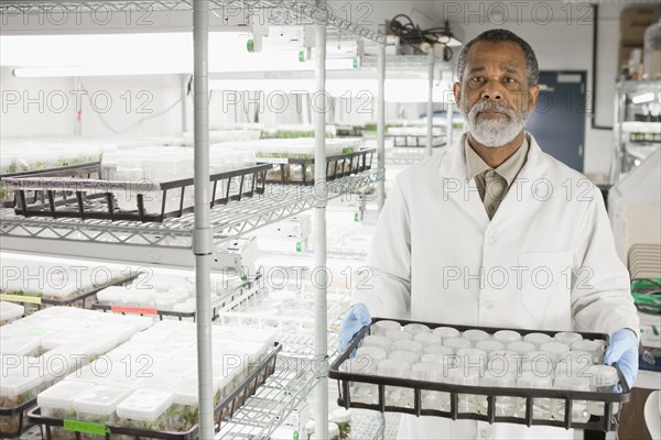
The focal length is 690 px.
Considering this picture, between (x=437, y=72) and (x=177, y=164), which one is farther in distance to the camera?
(x=437, y=72)

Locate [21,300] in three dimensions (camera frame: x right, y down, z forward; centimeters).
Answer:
(-109, 28, 243)

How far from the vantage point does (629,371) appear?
1724 mm

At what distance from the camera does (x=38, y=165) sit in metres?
2.12

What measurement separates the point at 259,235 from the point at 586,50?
28.6 ft

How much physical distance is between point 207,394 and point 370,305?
2.41 feet

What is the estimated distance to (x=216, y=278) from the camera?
8.97 feet

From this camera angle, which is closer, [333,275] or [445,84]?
[333,275]

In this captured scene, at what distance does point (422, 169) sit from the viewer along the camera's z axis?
227 cm

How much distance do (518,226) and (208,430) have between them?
3.61 ft

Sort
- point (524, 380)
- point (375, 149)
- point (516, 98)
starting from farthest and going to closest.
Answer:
1. point (375, 149)
2. point (516, 98)
3. point (524, 380)

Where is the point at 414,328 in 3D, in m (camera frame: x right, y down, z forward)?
(0.23, 0.30, 1.92)

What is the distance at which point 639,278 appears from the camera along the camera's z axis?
3.25m

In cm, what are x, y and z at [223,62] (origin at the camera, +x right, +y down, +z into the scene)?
(-40, -59, 257)

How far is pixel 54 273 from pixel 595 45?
9.01m

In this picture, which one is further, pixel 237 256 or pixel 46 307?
pixel 46 307

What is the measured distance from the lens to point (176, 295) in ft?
8.20

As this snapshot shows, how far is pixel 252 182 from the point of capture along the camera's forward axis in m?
2.20

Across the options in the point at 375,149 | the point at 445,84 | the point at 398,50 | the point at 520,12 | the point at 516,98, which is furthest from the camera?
the point at 520,12

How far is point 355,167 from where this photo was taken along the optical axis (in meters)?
3.11

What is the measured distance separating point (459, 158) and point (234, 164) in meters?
0.71

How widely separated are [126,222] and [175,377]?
1.54 ft

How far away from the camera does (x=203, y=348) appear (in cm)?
151
